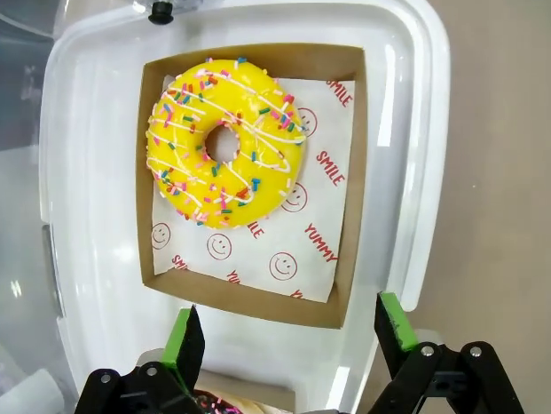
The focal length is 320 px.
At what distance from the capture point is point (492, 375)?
0.236ft

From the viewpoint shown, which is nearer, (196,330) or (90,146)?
(196,330)

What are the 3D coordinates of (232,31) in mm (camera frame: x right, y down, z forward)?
(-27, -111, 181)

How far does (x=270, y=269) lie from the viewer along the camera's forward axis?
20.0 centimetres

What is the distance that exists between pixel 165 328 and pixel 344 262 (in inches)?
6.16

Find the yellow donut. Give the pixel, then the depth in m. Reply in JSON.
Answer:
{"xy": [224, 142], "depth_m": 0.195}

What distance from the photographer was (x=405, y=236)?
153 mm

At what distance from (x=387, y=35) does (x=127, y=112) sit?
0.608 ft

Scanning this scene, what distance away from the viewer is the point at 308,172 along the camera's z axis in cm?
18.3

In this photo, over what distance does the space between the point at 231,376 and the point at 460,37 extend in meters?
0.283

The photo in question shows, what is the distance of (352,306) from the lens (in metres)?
0.186

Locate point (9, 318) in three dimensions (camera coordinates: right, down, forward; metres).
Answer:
(-0.245, 0.102, 0.209)

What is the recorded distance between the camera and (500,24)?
138mm

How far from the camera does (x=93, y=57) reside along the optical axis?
221 mm

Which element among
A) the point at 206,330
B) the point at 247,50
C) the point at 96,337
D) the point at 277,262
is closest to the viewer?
the point at 247,50

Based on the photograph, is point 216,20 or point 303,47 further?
point 216,20

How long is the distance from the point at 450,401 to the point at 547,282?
0.138m

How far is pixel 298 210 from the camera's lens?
189 mm
